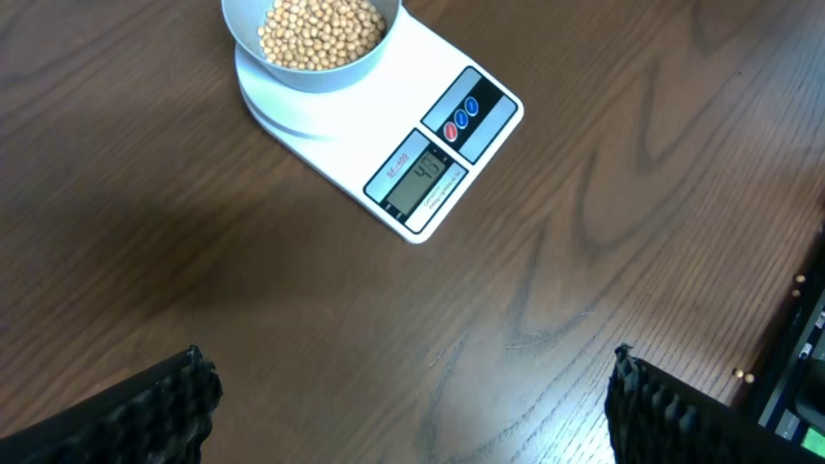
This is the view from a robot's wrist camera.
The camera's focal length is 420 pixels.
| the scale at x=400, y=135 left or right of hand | left |
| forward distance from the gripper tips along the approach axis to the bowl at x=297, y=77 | 23.4 centimeters |
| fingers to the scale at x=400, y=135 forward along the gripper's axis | 25.9 centimeters |
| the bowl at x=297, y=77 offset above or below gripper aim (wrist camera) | up: 4.1 centimeters |
